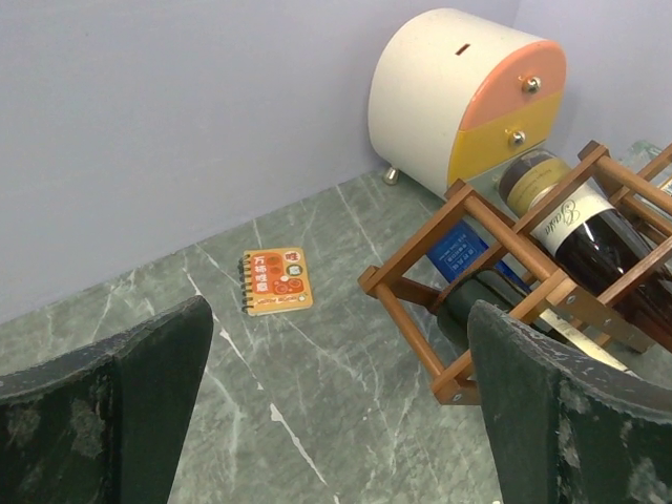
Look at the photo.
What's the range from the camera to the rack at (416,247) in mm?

~371 millimetres

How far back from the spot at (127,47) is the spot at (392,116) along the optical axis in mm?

~156 millimetres

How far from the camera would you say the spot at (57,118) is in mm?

~463 millimetres

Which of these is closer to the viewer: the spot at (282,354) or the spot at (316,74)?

the spot at (282,354)

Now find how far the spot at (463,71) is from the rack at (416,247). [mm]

~275 millimetres

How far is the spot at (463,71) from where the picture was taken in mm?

~529 millimetres

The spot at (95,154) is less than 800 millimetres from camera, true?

yes

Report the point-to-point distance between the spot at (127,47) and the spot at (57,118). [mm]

~99 millimetres

